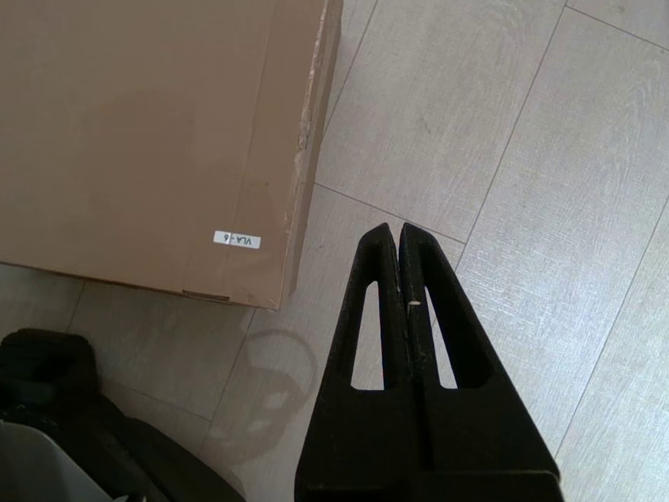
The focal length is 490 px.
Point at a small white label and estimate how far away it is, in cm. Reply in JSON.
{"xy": [228, 238], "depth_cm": 45.1}
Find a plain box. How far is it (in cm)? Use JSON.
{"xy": [123, 123], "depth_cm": 44.9}
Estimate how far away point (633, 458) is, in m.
0.669
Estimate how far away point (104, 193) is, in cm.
44.6
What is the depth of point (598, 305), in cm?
65.4
